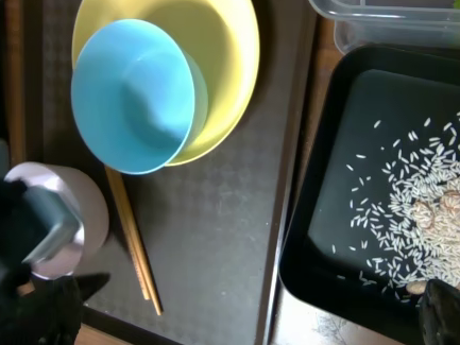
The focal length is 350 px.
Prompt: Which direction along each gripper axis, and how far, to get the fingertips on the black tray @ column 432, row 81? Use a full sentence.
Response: Using the gripper's own axes, the move from the fingertips to the black tray @ column 432, row 81 is 0.129 m right, 0.036 m up and 0.175 m forward.

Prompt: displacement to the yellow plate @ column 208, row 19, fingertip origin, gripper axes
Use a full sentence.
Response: For the jaws to reach the yellow plate @ column 208, row 19, they need to travel 0.033 m left, 0.076 m up and 0.243 m forward.

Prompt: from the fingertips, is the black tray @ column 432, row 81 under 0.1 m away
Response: no

